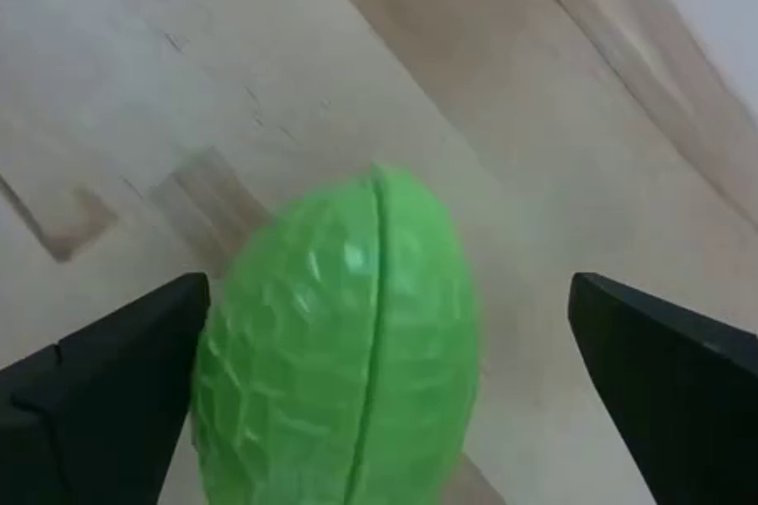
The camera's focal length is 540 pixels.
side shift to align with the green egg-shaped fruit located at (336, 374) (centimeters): left 1.3
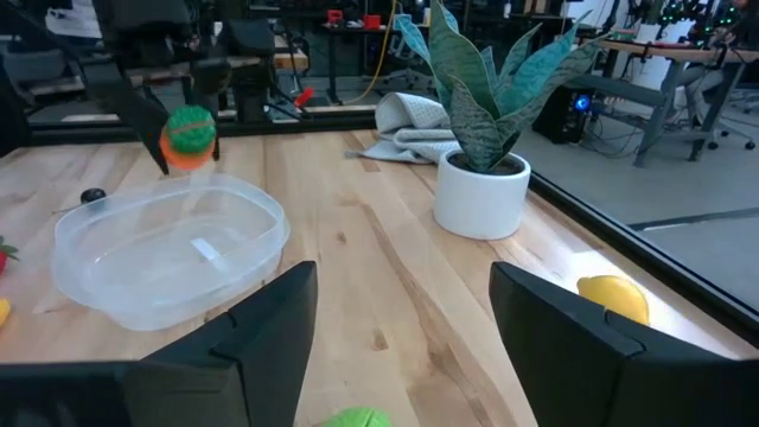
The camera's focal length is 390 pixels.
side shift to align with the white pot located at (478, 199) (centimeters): right 9.3
